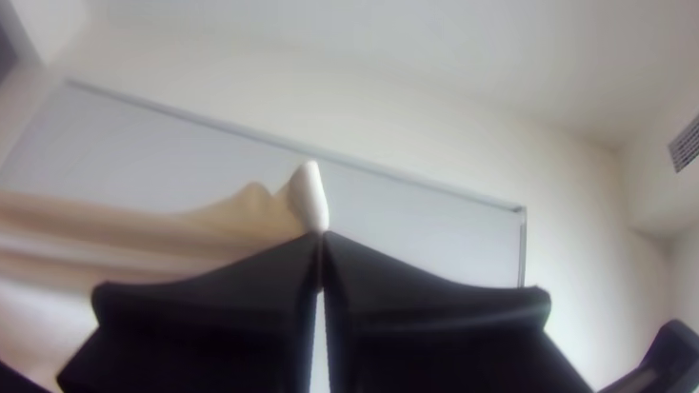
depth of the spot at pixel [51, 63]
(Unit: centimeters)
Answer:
about 93.3 centimeters
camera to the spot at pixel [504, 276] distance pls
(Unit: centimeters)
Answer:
about 86.0 centimeters
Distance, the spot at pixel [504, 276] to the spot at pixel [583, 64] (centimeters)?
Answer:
about 74.7 centimeters
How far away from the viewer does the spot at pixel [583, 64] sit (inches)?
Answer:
about 32.8 inches
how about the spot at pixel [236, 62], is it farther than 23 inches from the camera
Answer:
yes
